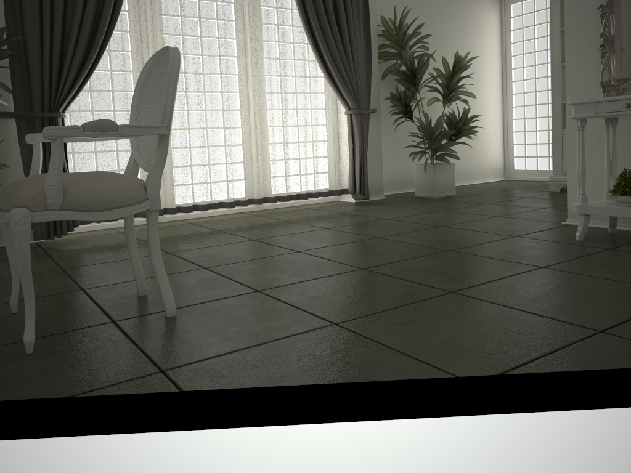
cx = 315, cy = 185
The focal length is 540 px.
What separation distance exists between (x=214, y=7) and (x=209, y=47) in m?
0.35

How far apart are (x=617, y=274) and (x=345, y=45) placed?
11.7 ft

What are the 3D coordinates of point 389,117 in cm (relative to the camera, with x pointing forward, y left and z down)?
(637, -87, -79)

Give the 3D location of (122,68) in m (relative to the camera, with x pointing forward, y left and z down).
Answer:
(4.31, 1.53, -0.93)

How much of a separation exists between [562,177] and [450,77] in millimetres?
1591

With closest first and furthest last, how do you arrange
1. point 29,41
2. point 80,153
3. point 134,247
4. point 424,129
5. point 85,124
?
point 85,124, point 134,247, point 29,41, point 80,153, point 424,129

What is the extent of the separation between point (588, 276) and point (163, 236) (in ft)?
9.47

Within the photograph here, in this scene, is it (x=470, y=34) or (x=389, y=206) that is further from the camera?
(x=470, y=34)

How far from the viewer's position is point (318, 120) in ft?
17.9

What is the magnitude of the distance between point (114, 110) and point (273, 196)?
5.19 feet

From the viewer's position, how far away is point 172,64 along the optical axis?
2056mm

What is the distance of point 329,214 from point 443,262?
84.3 inches

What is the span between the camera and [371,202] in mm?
5639

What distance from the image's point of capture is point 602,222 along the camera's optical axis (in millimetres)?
3542

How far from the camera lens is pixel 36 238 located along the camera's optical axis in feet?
12.9

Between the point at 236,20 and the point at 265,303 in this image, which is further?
the point at 236,20

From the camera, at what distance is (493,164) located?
741cm

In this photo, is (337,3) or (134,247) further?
(337,3)

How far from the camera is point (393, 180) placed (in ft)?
21.1

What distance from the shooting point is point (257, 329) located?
74.3 inches

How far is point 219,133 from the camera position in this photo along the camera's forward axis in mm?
4857

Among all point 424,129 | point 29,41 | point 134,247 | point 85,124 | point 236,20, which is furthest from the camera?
point 424,129

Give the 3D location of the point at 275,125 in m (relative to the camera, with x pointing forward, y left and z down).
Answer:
(5.17, 0.38, -0.57)
